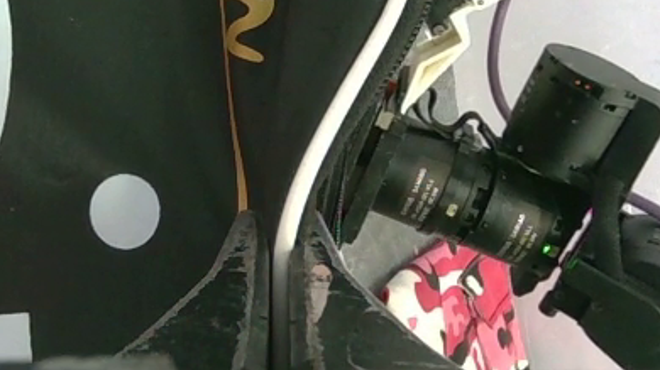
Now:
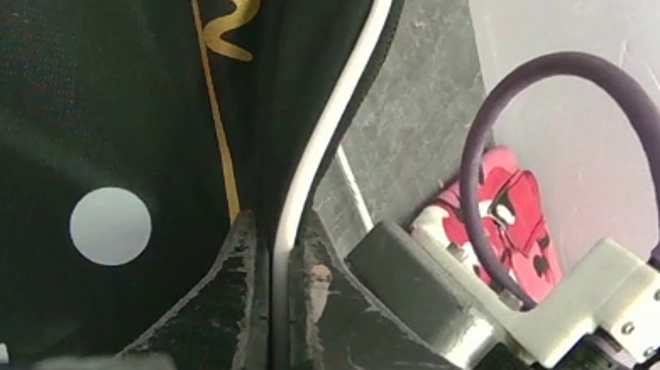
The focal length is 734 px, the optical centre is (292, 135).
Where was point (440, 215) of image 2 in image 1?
[413, 279]
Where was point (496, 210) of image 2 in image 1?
[466, 280]
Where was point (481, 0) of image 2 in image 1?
[466, 83]
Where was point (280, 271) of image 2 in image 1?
on the gripper
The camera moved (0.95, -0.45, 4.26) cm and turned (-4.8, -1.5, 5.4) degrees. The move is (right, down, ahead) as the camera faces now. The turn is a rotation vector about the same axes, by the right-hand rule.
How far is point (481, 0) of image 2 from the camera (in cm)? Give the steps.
In image 1: (466, 83)
Lens distortion: small
Corrected for the turn = (466, 83) rotated by (4.8, 1.5, -5.4) degrees = (480, 3)
Disparity in y = 3 - 0 = 3 px, too small to triangulate
Depth ≈ 81.5 cm
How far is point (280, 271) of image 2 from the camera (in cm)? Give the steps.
In image 1: it moves with the camera, so can't triangulate
Depth ≈ 10.8 cm
